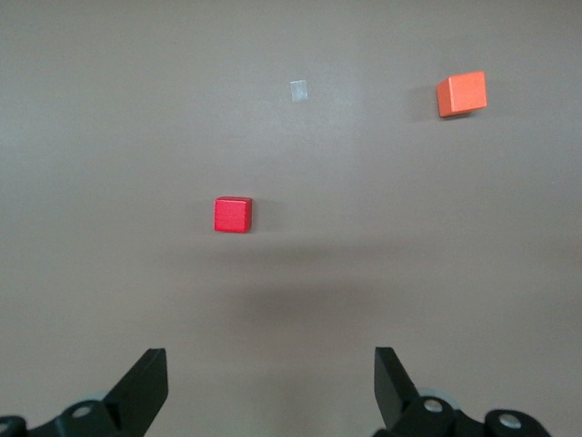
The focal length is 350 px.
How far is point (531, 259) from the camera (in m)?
0.56
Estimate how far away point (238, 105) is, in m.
0.55
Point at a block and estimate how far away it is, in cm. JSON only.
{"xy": [461, 93], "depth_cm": 49.0}
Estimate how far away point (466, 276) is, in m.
0.57
